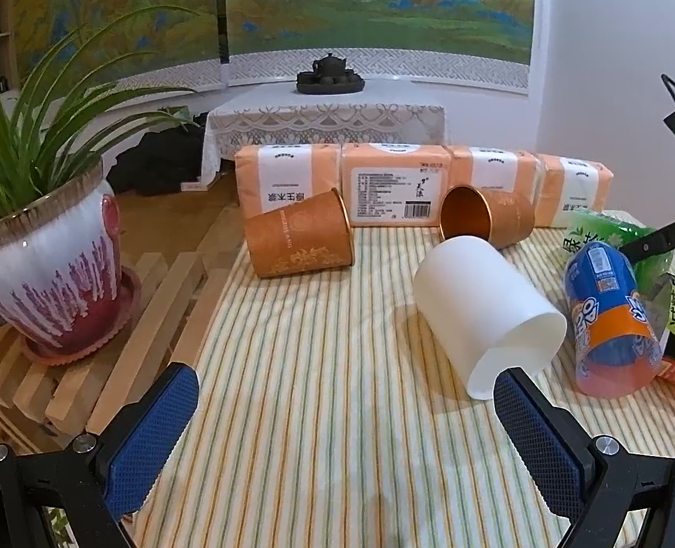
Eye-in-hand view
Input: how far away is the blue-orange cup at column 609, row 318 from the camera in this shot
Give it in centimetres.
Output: 18.6 cm
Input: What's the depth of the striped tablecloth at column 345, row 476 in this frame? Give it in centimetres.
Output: 17.7 cm
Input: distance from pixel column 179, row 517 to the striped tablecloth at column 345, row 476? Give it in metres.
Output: 0.098 m
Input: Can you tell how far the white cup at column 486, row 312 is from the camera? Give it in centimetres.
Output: 18.8 cm
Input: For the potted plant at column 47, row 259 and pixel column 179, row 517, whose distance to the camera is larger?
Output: The potted plant at column 47, row 259
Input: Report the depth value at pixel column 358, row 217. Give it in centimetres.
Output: 38.2 cm
